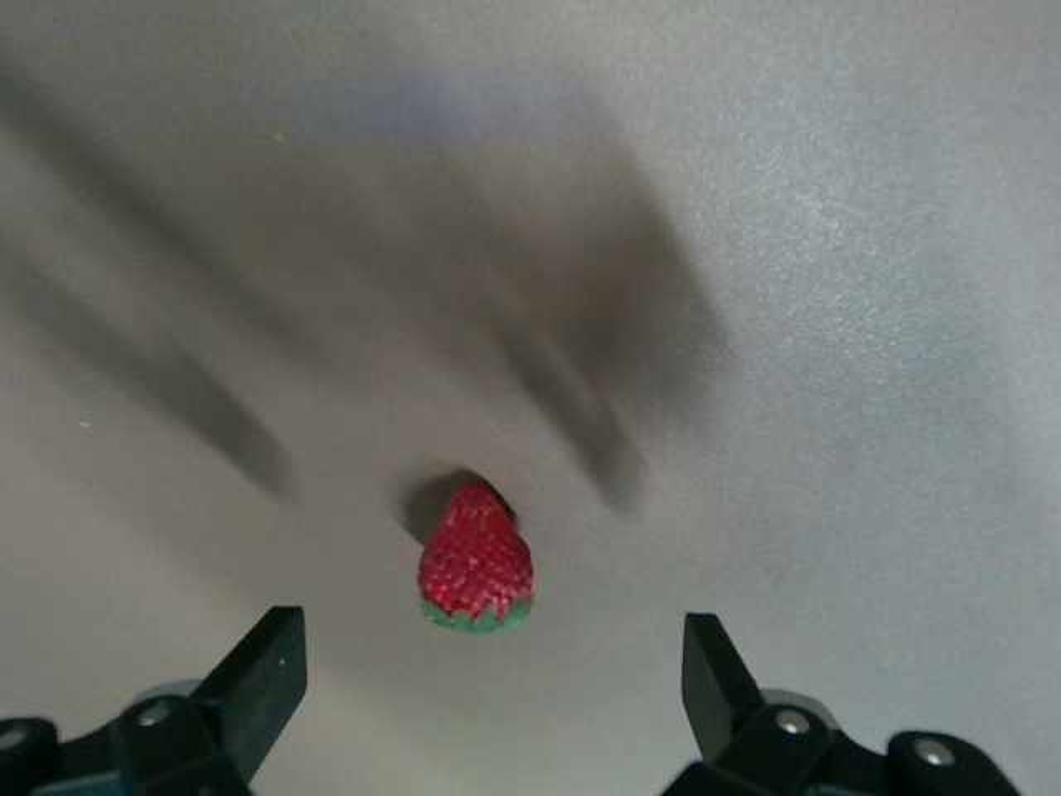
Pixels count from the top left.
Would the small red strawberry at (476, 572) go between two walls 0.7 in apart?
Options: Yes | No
No

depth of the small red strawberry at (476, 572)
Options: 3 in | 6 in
6 in

